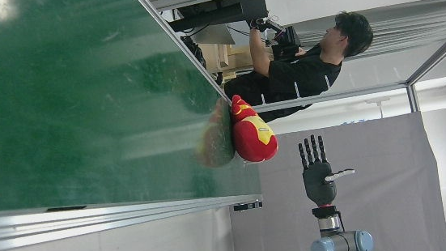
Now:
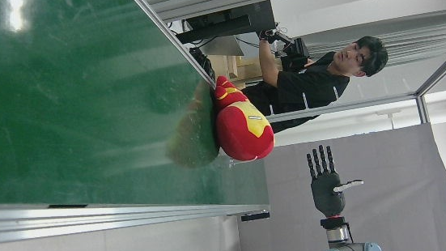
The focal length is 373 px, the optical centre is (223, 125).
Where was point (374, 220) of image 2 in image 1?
[364, 208]
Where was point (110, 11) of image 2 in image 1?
[104, 1]
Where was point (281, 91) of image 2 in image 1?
[272, 81]
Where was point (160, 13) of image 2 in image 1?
[154, 1]
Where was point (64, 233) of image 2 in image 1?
[63, 237]
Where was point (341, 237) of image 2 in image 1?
[333, 226]
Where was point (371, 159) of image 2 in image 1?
[362, 147]
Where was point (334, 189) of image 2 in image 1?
[326, 179]
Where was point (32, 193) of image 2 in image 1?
[30, 198]
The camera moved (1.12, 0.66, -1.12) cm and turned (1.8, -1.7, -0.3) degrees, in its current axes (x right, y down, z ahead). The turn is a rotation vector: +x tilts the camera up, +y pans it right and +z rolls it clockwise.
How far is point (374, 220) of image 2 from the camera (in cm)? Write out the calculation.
Match in image 1: (364, 208)
Lens distortion: small
Corrected for the turn = (364, 208) rotated by (-1.8, 1.7, 0.3) degrees = (377, 222)
Shift in x = 377 - 374 = 3 px, too small to triangulate
Depth: about 164.7 cm
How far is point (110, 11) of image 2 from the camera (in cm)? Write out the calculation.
Match in image 1: (104, 1)
Lens distortion: small
Corrected for the turn = (104, 1) rotated by (-1.8, 1.7, 0.3) degrees = (118, 14)
Shift in x = 118 - 110 = 8 px, too small to triangulate
Depth: about 38.7 cm
